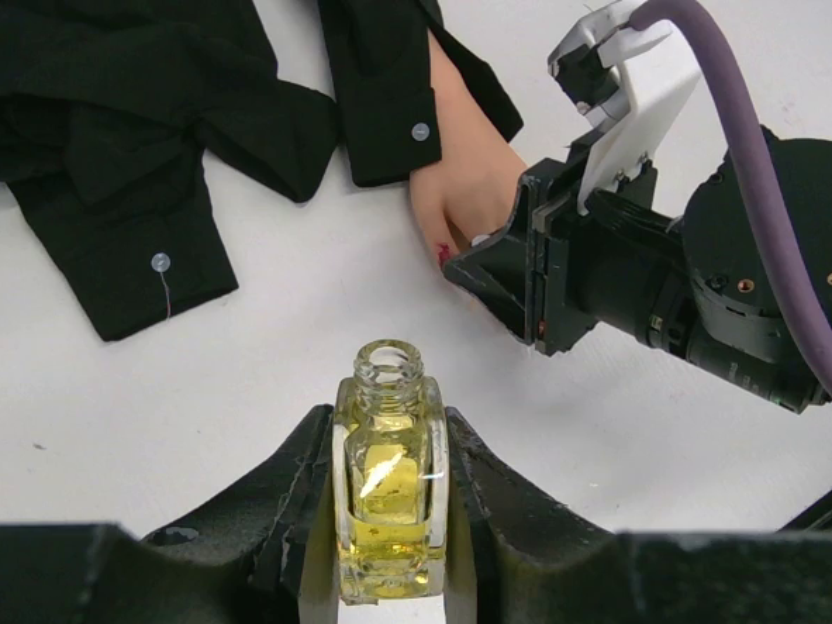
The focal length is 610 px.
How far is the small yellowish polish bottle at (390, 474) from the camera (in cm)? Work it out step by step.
True size ≈ 5.0 cm
Opposite edges: (390, 340), (390, 597)
Size in pixels = 597 - 340 = 257 px
Depth = focal length × true size / size in pixels = 610 × 5.0 / 257 = 11.9 cm
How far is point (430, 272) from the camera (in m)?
0.42
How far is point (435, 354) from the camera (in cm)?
40.3
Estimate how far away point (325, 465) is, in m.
0.10
